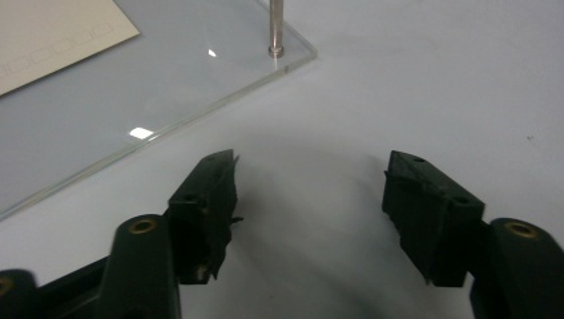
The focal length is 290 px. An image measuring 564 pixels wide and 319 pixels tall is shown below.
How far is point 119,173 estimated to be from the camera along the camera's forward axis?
141 mm

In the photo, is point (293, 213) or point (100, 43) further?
point (100, 43)

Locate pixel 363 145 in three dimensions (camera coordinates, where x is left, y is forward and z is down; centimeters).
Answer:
(-4.3, 14.9, -0.8)

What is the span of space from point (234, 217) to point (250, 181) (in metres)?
0.019

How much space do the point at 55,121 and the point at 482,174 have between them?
8.77 inches

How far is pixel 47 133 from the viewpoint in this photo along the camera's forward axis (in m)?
0.151

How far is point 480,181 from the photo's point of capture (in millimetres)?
140

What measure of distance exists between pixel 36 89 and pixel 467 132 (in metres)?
0.240

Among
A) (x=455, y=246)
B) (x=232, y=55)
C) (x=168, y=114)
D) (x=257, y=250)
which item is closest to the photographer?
(x=455, y=246)

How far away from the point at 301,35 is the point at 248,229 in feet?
0.418

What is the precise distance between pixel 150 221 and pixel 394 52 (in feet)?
0.560

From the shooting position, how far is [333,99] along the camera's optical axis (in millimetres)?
162

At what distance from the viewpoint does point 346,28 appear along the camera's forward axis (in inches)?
7.40

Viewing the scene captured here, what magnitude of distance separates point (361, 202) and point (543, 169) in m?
0.095

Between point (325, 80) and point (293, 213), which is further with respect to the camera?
point (325, 80)

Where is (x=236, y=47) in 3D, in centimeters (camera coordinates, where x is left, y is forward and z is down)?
(2.8, 17.9, -7.0)

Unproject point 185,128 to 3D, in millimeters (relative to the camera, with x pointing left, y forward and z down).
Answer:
(51, 153, -17)

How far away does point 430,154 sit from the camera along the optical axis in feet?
0.480

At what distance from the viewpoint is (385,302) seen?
11.6 cm

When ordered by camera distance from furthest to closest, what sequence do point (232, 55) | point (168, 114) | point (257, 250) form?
point (232, 55) > point (168, 114) > point (257, 250)

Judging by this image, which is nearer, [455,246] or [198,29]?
[455,246]

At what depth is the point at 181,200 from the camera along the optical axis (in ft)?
0.230

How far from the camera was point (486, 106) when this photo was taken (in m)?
0.160
